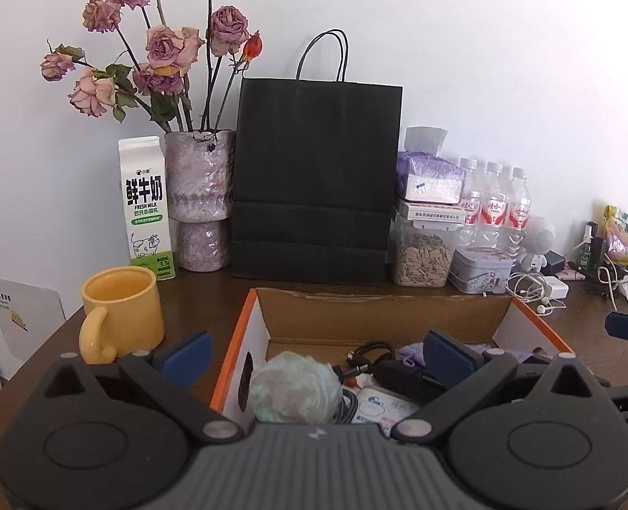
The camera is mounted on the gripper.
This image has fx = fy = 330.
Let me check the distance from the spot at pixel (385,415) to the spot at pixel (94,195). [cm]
72.0 cm
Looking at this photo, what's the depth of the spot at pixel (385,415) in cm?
23.0 cm
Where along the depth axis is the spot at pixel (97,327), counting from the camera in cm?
27.2 cm
